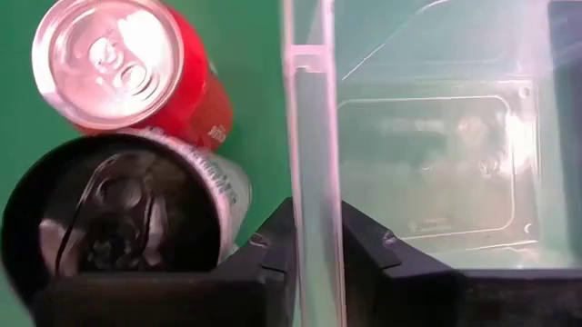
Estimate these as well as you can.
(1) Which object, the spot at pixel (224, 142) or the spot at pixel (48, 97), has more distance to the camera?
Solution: The spot at pixel (224, 142)
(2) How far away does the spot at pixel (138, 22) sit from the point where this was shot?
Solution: Approximately 11.2 cm
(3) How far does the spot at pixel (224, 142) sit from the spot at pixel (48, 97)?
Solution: Approximately 12.8 cm
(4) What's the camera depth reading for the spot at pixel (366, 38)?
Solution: Approximately 24.8 cm
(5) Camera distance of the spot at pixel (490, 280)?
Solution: Approximately 3.5 cm
